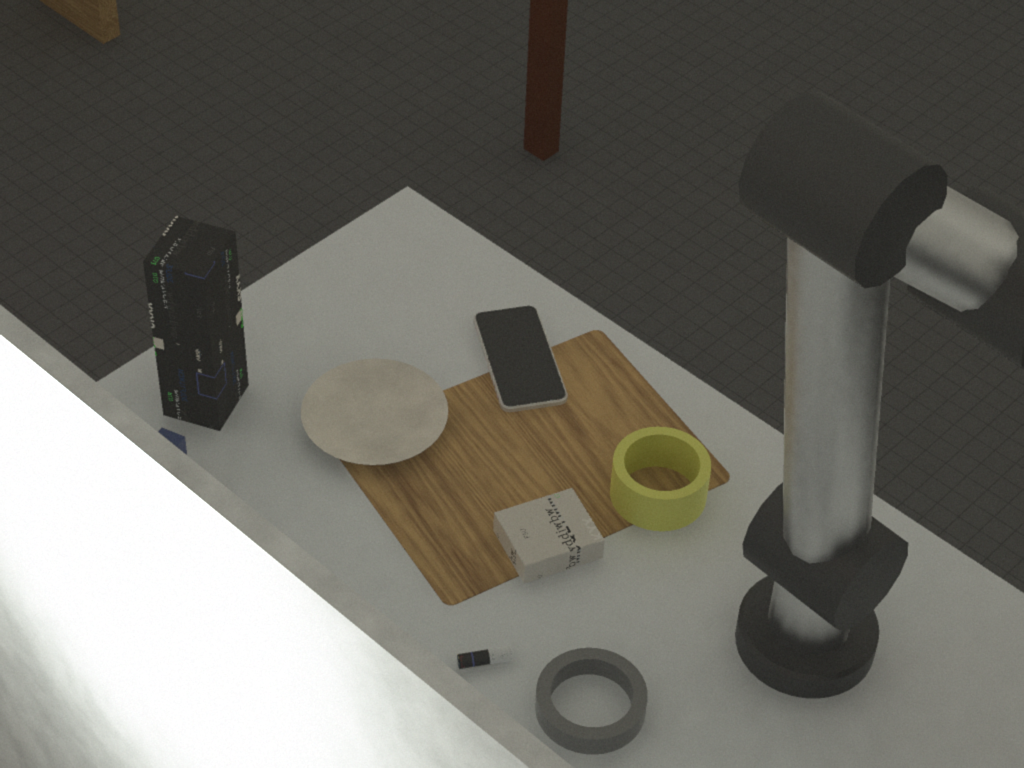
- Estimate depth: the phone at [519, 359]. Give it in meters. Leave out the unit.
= 2.17
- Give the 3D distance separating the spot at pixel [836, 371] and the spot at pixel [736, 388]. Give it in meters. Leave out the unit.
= 1.61
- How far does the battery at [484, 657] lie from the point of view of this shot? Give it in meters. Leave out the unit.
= 1.89
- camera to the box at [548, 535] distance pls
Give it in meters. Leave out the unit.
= 1.97
